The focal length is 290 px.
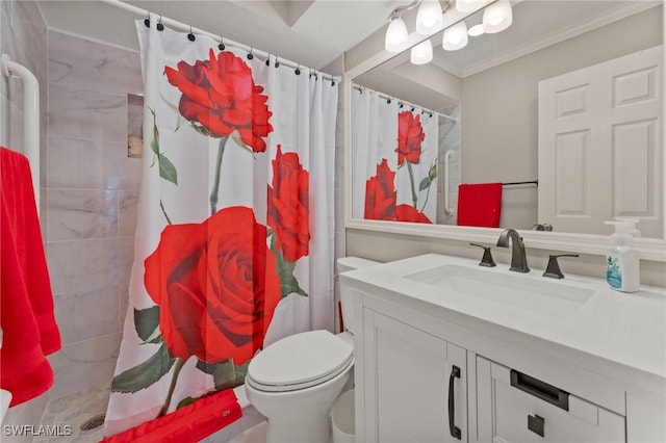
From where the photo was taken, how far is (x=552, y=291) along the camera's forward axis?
88 cm

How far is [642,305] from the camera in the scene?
0.69m

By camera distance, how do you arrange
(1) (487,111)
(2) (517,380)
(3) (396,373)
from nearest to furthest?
1. (2) (517,380)
2. (3) (396,373)
3. (1) (487,111)

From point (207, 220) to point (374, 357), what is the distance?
1.04 meters

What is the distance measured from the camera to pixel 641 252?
823 millimetres

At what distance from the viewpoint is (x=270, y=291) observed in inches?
64.1

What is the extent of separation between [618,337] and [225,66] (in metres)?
1.75

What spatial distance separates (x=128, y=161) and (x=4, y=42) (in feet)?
2.73

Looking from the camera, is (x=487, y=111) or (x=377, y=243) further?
(x=377, y=243)

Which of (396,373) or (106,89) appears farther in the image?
(106,89)

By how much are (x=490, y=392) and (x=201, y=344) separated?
1.37m

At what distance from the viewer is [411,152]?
61.7 inches

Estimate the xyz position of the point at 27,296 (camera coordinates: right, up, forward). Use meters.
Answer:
(-0.71, -0.18, 0.66)

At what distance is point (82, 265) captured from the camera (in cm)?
168

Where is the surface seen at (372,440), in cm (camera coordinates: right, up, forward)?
(13, -71, 92)

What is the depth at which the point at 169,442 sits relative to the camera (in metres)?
1.23

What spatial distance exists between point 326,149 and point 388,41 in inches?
26.6

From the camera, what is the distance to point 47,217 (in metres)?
1.58

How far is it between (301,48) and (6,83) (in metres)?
1.36

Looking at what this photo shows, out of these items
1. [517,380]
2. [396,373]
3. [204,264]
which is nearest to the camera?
[517,380]

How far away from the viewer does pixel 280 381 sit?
1.13m

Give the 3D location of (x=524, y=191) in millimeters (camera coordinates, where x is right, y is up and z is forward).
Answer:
(727, 112, 1080)

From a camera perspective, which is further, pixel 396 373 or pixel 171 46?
pixel 171 46
